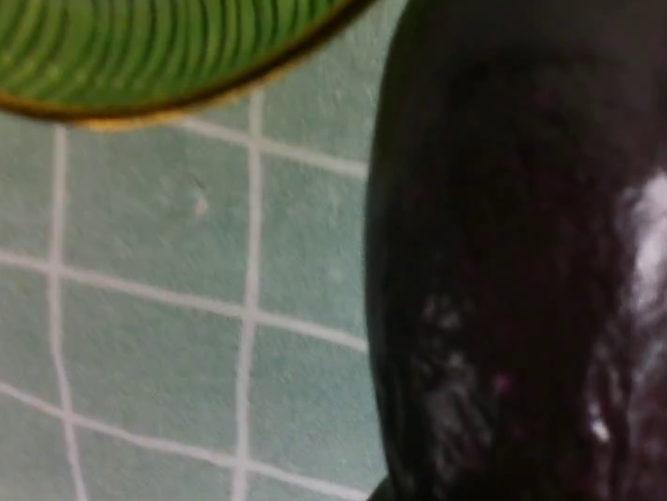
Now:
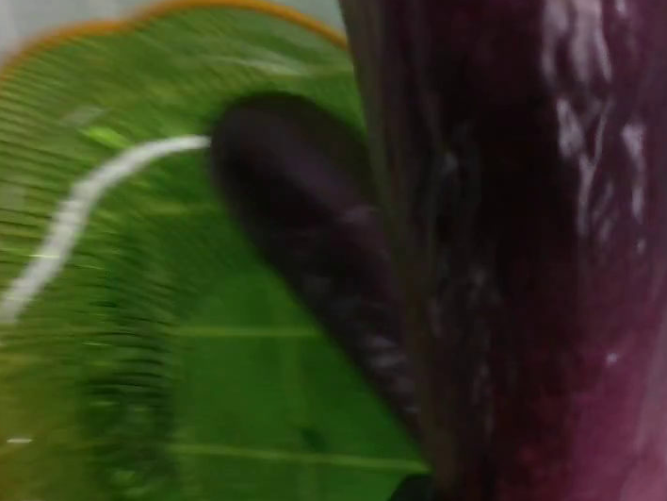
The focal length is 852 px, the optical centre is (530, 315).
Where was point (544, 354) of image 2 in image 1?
moved
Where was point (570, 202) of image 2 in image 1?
moved
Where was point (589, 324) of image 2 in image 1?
moved
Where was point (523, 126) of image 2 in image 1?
moved
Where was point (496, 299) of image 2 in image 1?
moved
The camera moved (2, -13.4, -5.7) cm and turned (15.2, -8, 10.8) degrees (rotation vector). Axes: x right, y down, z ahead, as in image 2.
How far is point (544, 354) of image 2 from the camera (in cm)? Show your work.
In image 1: it moved, so can't triangulate
Estimated depth ≈ 8.1 cm
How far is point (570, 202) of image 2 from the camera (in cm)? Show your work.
In image 1: it moved, so can't triangulate
Estimated depth ≈ 7.5 cm
